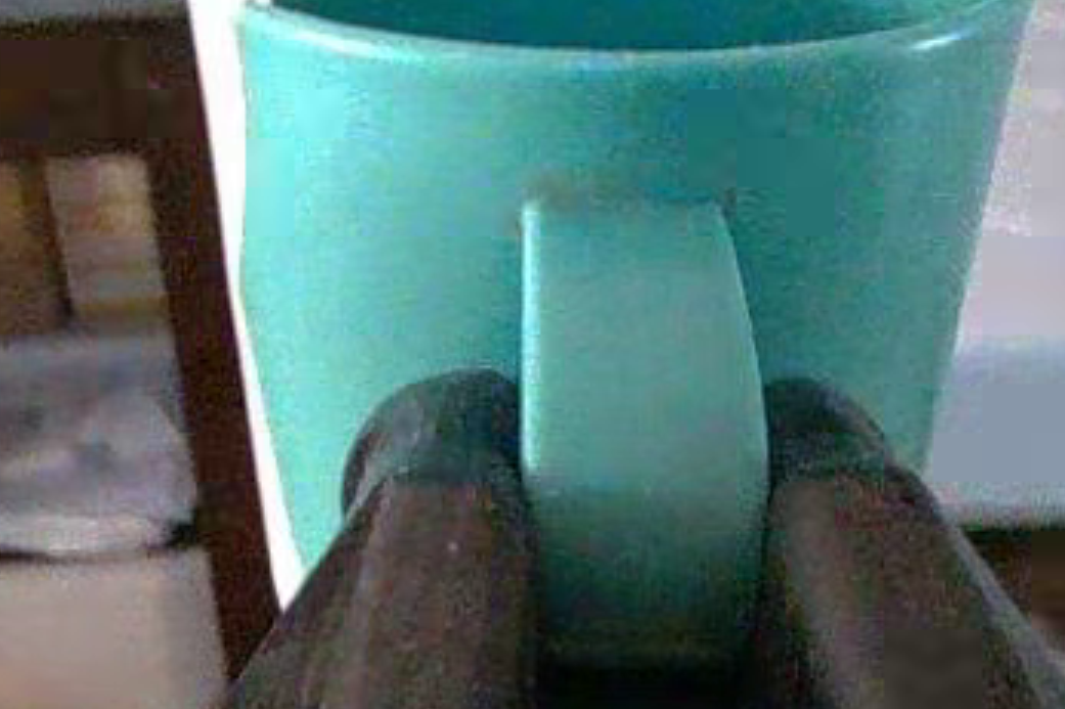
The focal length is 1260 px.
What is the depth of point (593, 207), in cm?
9.4
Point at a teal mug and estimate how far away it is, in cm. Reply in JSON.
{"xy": [636, 151], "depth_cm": 9.3}
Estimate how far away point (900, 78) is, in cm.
9.8
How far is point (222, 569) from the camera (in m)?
0.825
